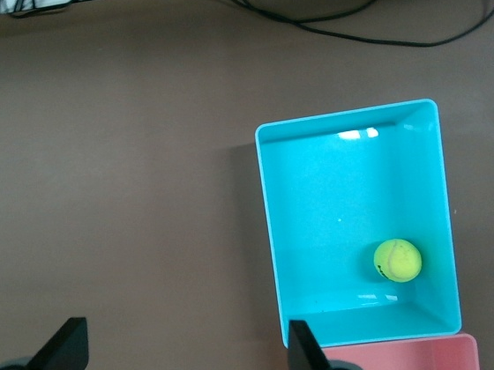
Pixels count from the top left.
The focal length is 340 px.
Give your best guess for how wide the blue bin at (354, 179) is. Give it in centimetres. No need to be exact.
26 centimetres.
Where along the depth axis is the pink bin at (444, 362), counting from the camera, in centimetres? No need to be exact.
53 centimetres.
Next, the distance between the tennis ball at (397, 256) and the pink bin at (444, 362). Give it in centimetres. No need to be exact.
20 centimetres.
